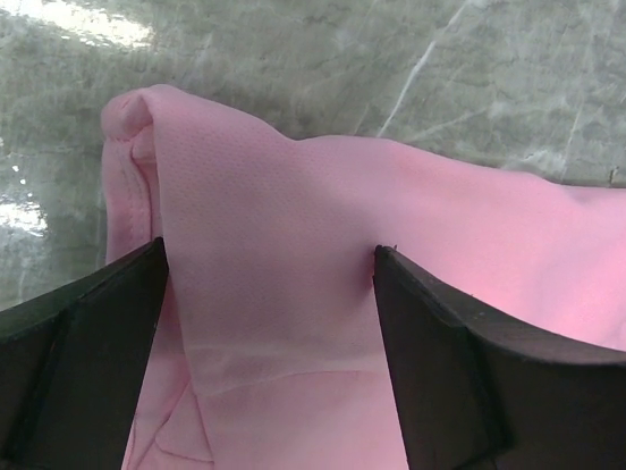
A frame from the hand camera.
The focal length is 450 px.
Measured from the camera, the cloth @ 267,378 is 16.5 cm away.
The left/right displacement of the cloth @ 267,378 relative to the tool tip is 0.1 cm left.
